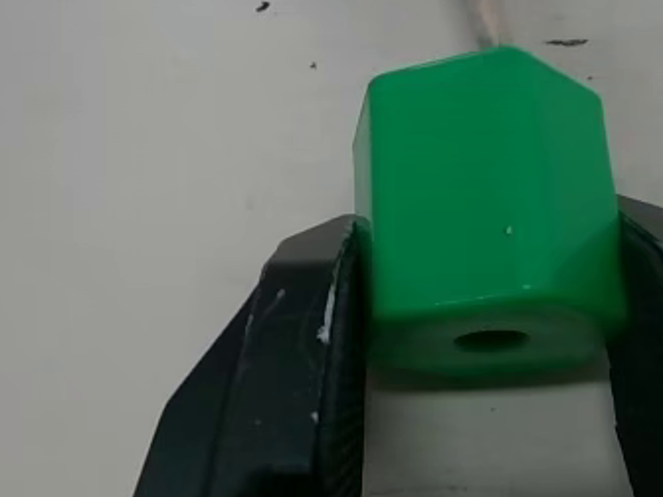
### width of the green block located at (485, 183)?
0.028 m

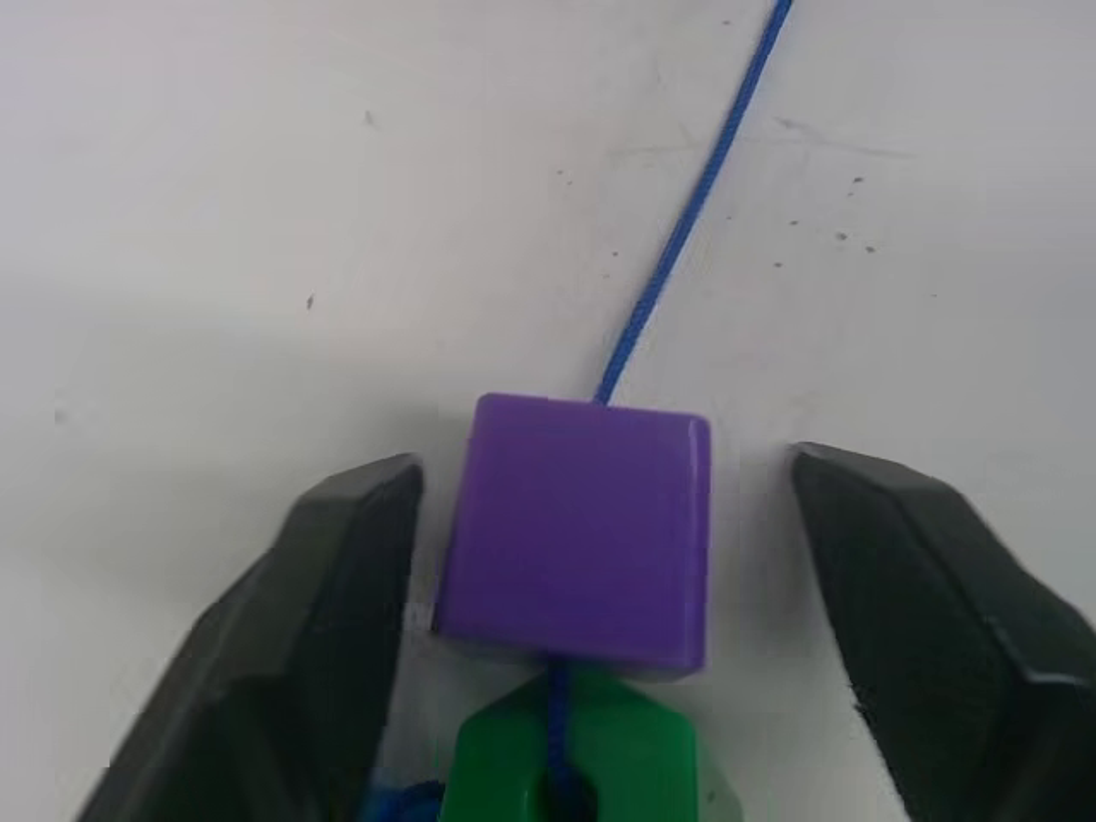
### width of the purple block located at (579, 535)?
0.029 m

